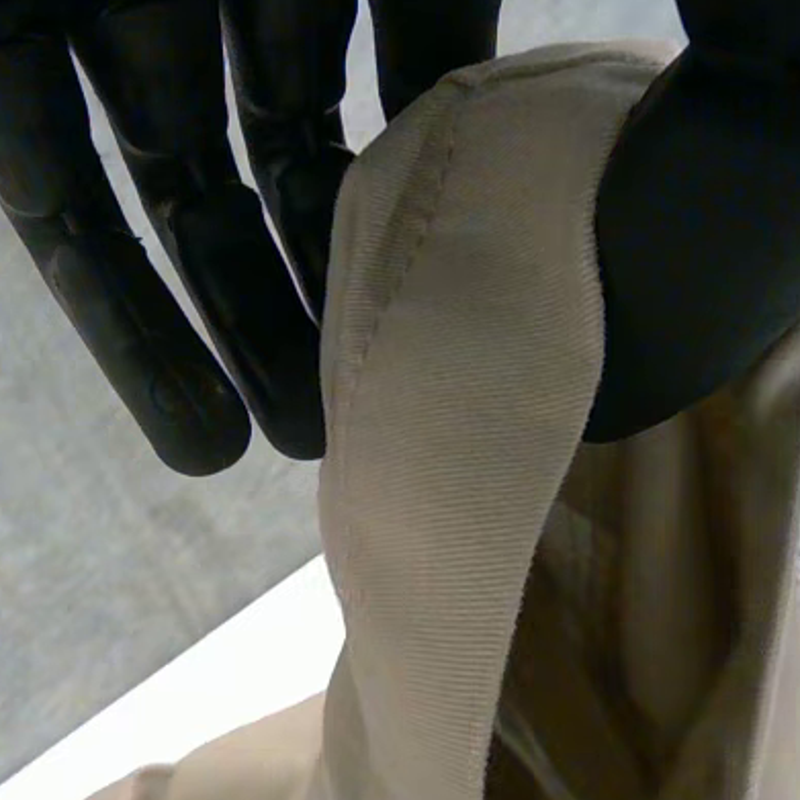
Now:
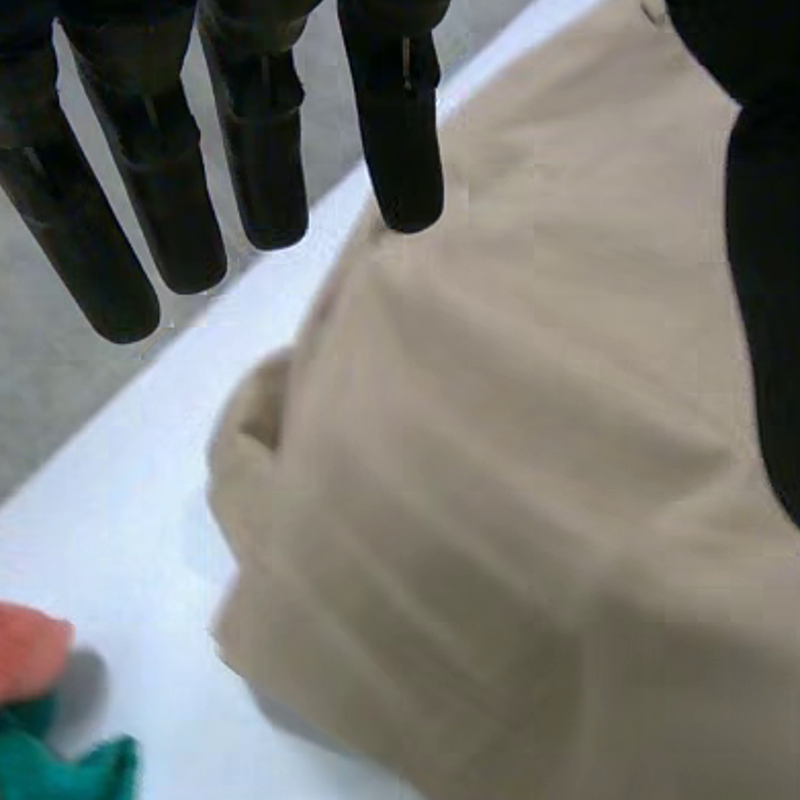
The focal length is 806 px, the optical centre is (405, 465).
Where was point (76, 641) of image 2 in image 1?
out of view
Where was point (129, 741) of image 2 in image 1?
out of view
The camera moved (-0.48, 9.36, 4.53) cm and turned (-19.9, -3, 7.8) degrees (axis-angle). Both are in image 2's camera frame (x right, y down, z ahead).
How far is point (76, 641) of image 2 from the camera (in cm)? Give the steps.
Match in image 1: out of view, so can't triangulate
Estimated depth ≈ 40.1 cm
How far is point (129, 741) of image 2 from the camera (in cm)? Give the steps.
Match in image 1: out of view, so can't triangulate
Estimated depth ≈ 31.7 cm
